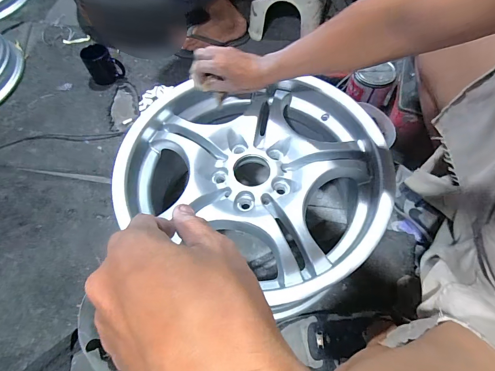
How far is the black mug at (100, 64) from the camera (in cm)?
89.2
